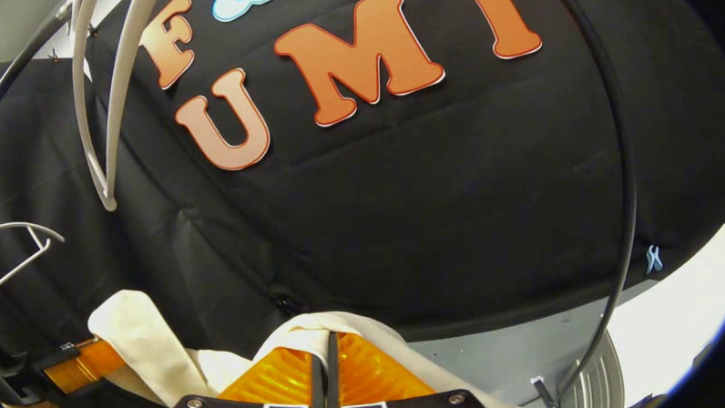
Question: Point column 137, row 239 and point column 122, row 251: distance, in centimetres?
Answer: 13.1 cm

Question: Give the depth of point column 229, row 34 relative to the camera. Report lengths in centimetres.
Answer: 63.9 cm

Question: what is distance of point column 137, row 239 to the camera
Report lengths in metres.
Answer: 0.893 m

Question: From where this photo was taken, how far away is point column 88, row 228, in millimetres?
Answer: 772 mm

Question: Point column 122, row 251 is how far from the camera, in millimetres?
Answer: 893 mm

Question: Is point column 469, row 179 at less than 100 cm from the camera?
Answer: Yes

